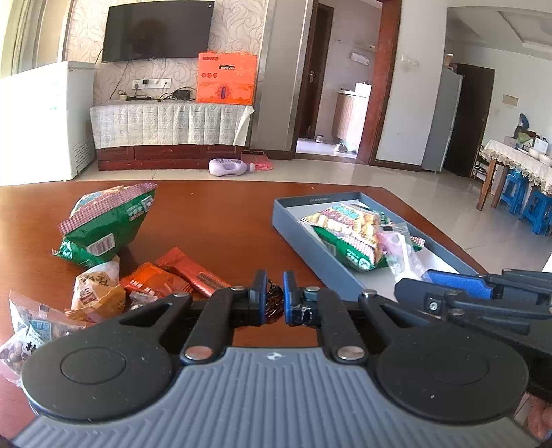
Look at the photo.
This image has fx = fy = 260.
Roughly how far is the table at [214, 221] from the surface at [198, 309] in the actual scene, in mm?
290 millimetres
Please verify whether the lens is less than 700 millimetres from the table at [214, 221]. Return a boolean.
true
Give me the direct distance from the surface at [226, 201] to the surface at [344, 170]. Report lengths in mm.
2153 millimetres
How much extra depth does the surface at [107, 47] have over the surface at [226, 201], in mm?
997 millimetres
